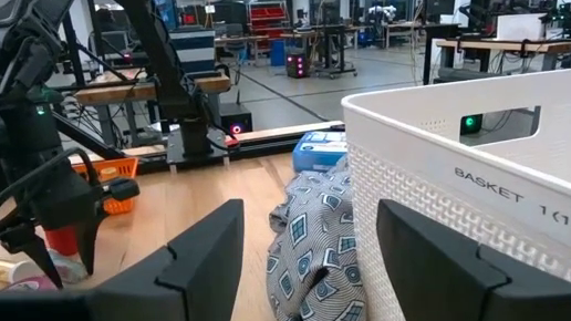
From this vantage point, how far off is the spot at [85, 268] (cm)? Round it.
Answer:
Around 42 centimetres.
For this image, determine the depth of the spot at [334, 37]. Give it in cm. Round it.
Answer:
Around 557 centimetres.
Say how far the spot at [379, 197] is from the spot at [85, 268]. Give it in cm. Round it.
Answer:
Around 37 centimetres.
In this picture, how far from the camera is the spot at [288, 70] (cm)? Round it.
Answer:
Around 554 centimetres.
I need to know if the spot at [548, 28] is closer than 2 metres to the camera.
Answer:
No.
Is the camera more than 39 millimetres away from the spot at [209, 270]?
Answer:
Yes.
